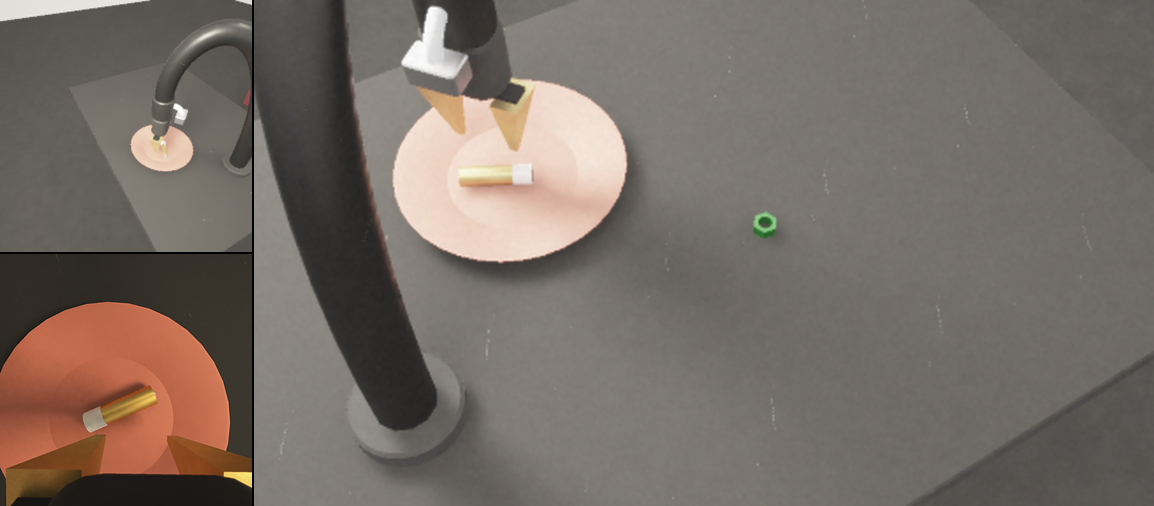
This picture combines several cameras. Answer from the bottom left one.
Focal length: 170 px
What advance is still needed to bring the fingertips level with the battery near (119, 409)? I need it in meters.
0.014 m

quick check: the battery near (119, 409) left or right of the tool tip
left

